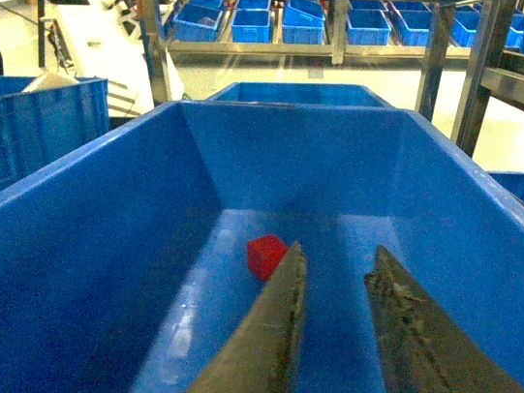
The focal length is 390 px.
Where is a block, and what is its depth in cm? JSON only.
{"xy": [266, 256], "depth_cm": 43.3}
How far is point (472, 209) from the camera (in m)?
0.305
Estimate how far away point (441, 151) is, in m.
0.387
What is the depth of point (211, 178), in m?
0.585
